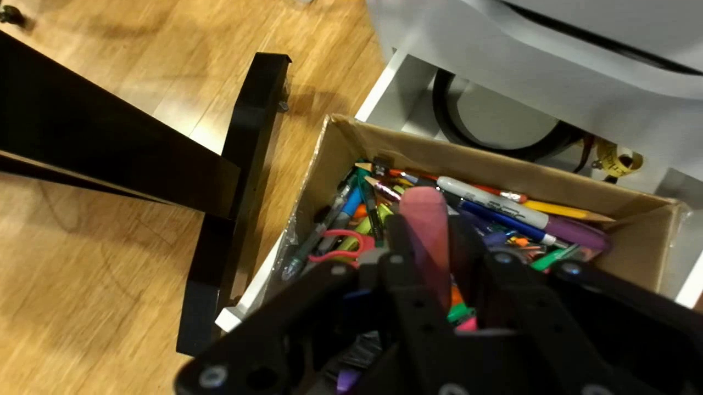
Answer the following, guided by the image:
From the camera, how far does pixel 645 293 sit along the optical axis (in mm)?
108

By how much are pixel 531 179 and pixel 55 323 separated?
1.192m

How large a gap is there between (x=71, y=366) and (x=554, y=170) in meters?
1.176

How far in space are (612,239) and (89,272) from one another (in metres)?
1.132

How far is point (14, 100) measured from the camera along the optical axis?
37.6 cm

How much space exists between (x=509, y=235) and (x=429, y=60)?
17.5 centimetres

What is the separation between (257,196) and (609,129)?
0.741 meters

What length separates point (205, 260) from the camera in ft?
2.562

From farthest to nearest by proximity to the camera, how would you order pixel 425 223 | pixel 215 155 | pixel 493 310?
pixel 215 155 > pixel 425 223 > pixel 493 310

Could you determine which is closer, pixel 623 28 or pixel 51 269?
pixel 623 28

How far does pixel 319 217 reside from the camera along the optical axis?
333mm

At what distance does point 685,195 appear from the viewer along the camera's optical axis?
368mm

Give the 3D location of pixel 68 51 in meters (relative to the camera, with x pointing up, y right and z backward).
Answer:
(0.425, -0.818, -1.155)

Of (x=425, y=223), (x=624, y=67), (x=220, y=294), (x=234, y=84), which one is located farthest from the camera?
(x=234, y=84)

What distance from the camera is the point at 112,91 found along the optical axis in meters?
1.097

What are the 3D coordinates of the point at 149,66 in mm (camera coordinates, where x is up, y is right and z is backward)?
(362, -554, -1087)

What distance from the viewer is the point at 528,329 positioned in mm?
88

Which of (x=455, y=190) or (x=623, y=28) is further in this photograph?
(x=455, y=190)

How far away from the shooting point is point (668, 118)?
25.8 cm

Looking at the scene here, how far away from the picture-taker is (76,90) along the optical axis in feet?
1.420

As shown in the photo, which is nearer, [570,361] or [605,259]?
[570,361]

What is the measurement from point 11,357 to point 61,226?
348 mm

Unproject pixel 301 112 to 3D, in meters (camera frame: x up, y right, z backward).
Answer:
(0.208, -0.127, -0.958)
